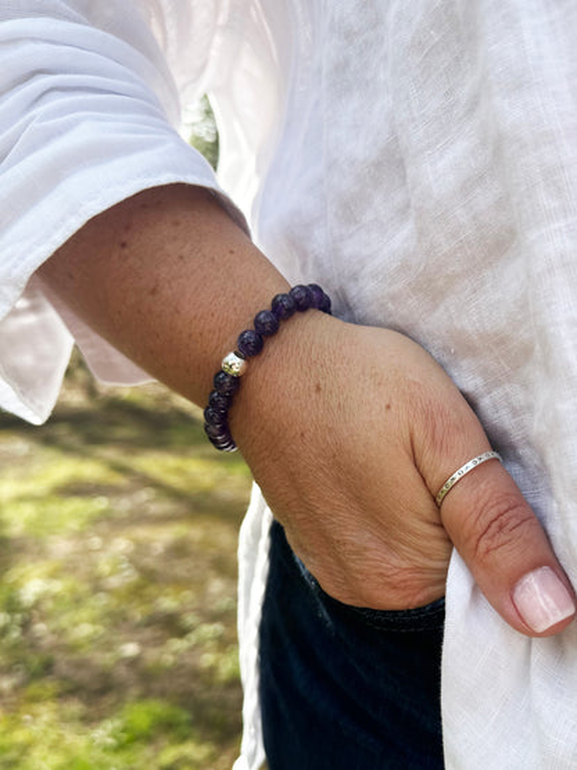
[request] distance camera the spot at pixel x=472, y=662
I need it in centimetres.
[reply] 30.4 centimeters, roughly.
[request] Is the silver ring located at x=463, y=473 less than 25 centimeters away from where the picture was taken? Answer yes or no.
[reply] No
[request] How far away from the viewer does the spot at pixel x=291, y=6 sit in centimetres?
[reply] Roughly 37.8 centimeters.
[request] In this image, is the spot at pixel x=509, y=366 over 50 centimeters away from the camera? Answer yes or no.
[reply] No
